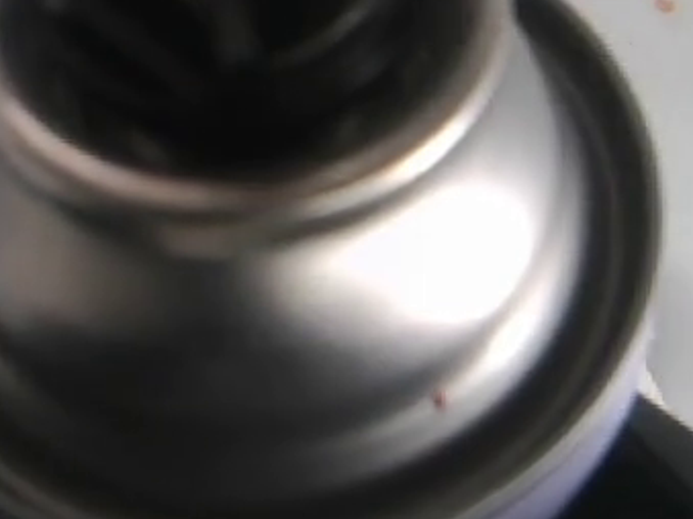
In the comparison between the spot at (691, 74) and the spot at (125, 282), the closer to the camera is the spot at (125, 282).
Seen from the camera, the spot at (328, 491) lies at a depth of 79 millimetres.
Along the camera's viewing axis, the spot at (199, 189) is 71 millimetres out.
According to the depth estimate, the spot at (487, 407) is 82 millimetres from the camera.
